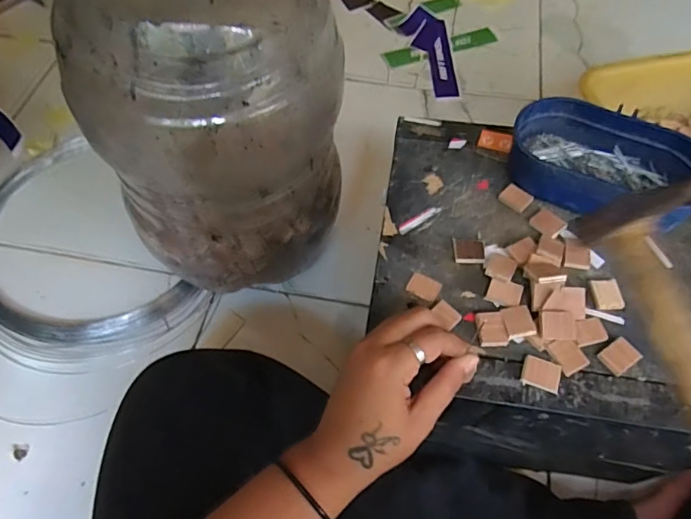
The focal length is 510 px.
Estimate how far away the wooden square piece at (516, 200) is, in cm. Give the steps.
Opposite edges: (502, 190), (528, 206)
True size ≈ 2.6 cm
Size in the image = √((528 − 502)² + (206 − 190)²) = 31 px
Distance from the camera = focal length × true size / size in the image = 510 × 2.6 / 31 = 42.8 cm
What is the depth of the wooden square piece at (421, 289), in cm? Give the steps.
Opposite edges: (408, 280), (438, 295)
True size ≈ 2.6 cm
Size in the image = √((438 − 408)² + (295 − 280)²) = 34 px
Distance from the camera = focal length × true size / size in the image = 510 × 2.6 / 34 = 39.0 cm
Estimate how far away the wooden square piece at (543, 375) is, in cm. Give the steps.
Opposite edges: (522, 367), (560, 380)
True size ≈ 2.8 cm
Size in the image = √((560 − 522)² + (380 − 367)²) = 40 px
Distance from the camera = focal length × true size / size in the image = 510 × 2.8 / 40 = 35.7 cm
